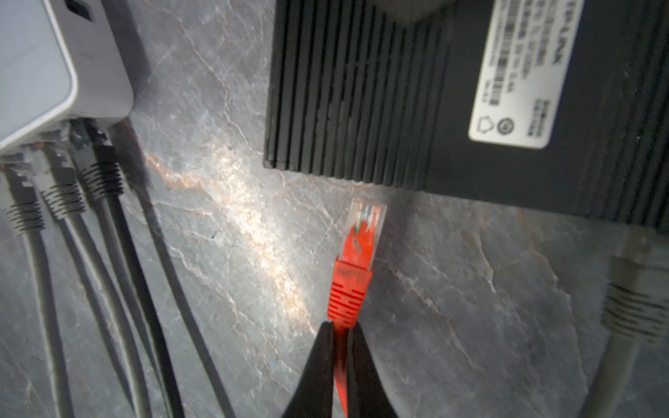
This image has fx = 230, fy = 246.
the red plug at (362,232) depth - 7.8 centimetres
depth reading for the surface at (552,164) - 6.2 centimetres
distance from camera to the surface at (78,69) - 9.4 centimetres
